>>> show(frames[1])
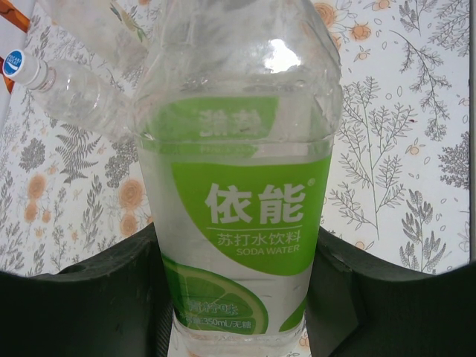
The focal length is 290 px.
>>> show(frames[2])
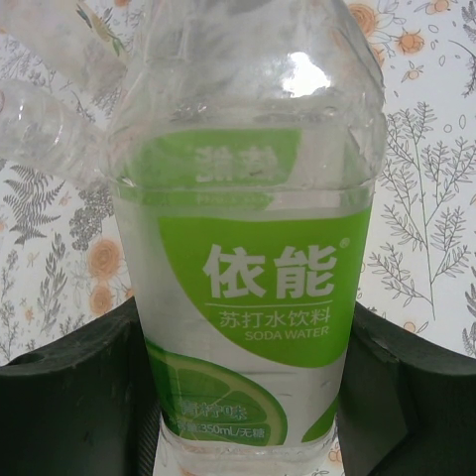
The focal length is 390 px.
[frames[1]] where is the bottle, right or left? left
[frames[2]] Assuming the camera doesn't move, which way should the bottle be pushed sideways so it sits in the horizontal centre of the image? right
